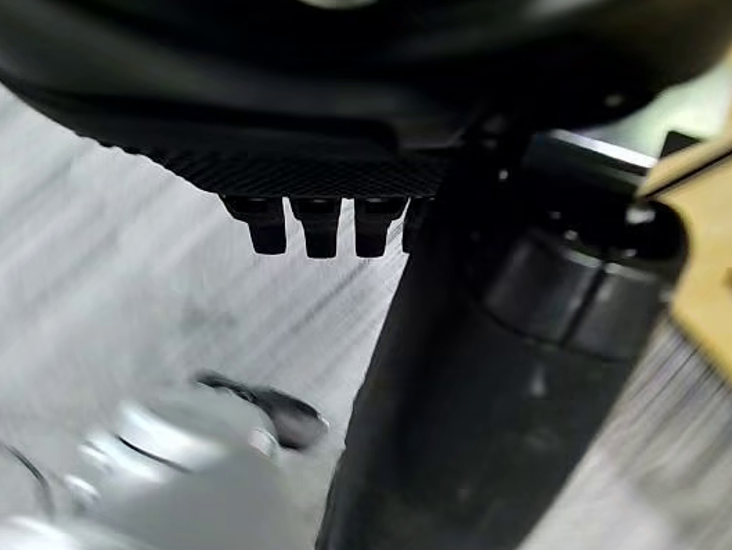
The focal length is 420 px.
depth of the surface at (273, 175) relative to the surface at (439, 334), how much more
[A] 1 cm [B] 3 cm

[B] 3 cm

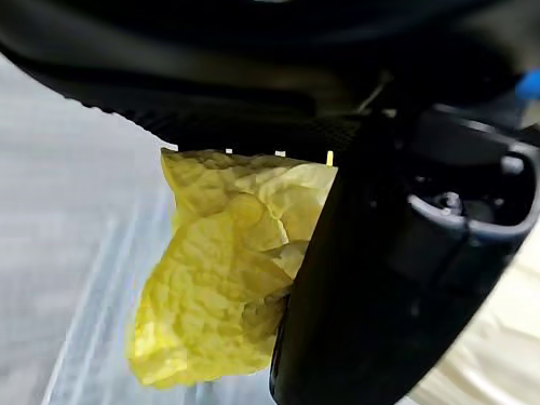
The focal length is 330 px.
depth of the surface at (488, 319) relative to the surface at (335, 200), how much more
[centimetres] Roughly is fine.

2 cm

